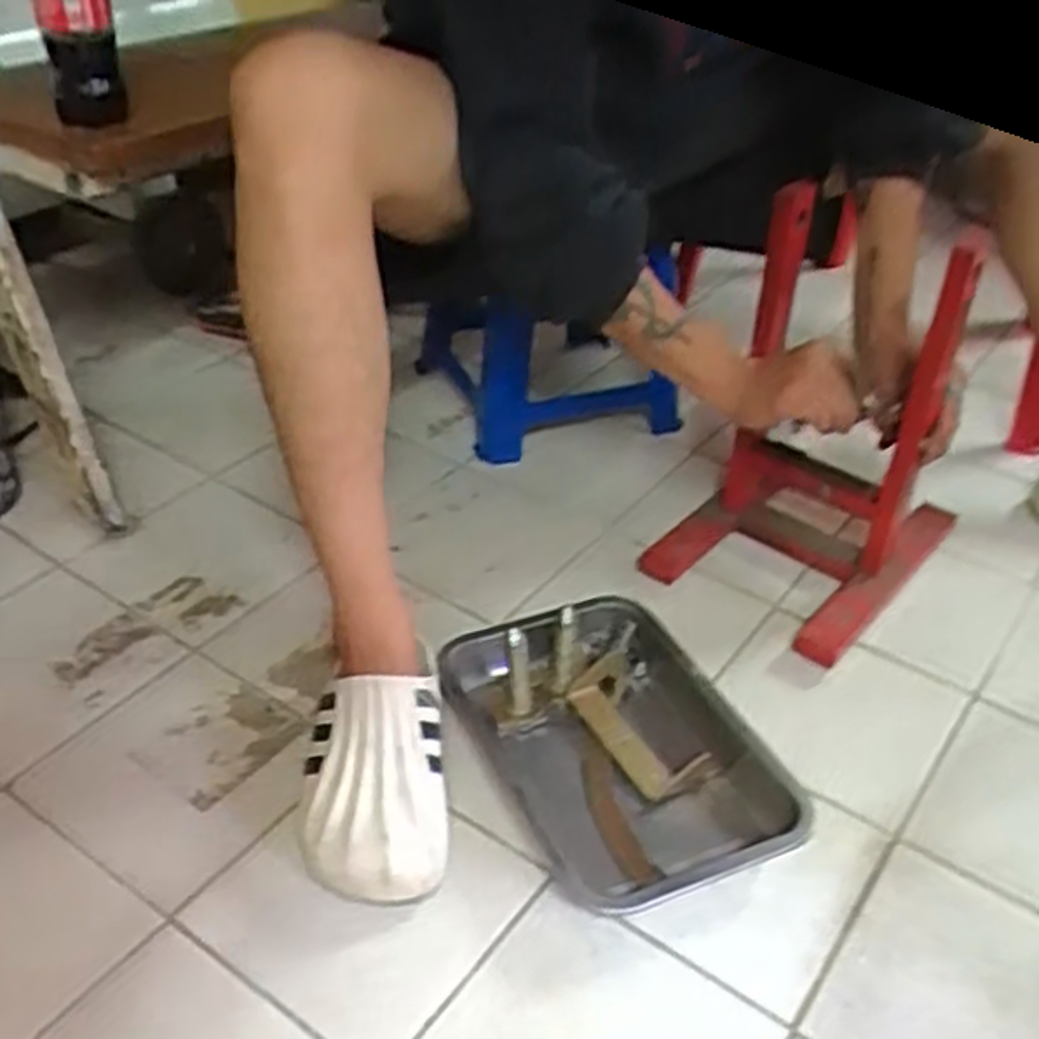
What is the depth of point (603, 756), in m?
0.902
